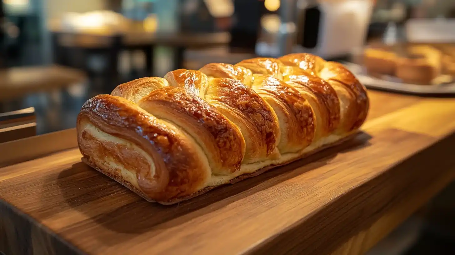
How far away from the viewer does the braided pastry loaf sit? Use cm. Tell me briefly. Depth: 45.6 cm.
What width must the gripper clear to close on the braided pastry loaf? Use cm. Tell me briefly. Just about 9.4 cm.
